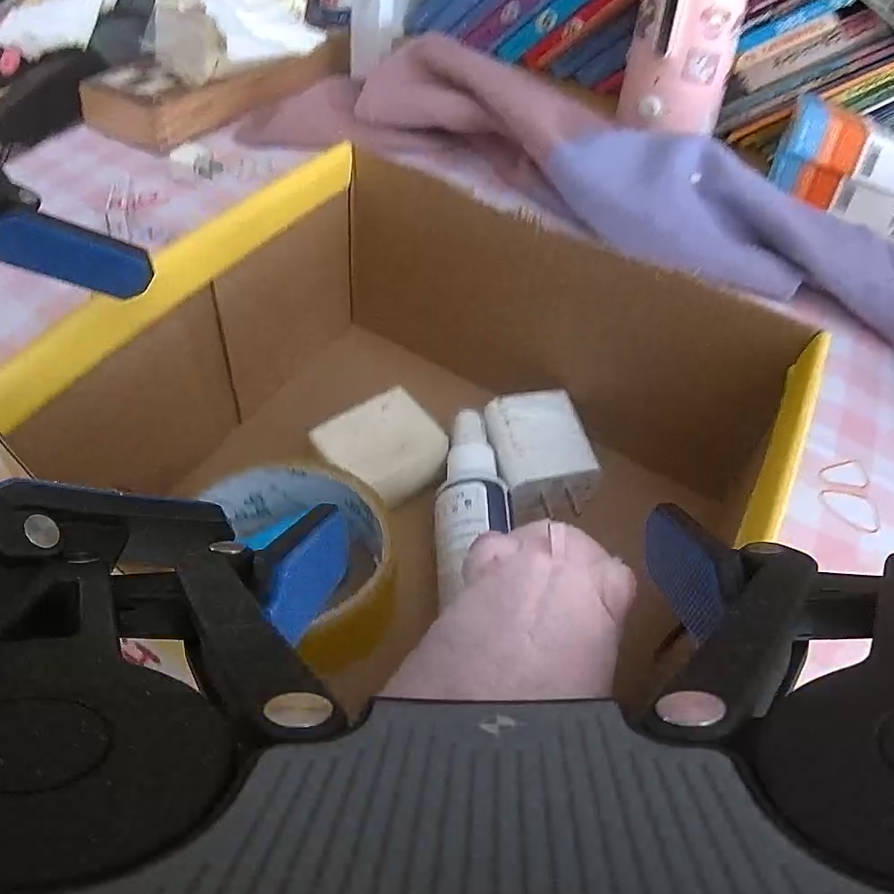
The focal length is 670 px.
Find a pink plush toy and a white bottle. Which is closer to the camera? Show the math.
Pink plush toy: pixel (558, 571), depth ≈ 18.1 cm
White bottle: pixel (473, 498), depth ≈ 26.8 cm
Compare the depths: 18.1 < 26.8
Answer: pink plush toy
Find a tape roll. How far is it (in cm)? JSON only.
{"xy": [265, 494], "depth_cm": 25.4}
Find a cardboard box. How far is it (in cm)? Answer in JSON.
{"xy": [359, 276], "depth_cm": 35.5}
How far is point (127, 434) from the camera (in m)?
0.25
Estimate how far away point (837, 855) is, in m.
0.04
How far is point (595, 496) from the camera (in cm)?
30.9
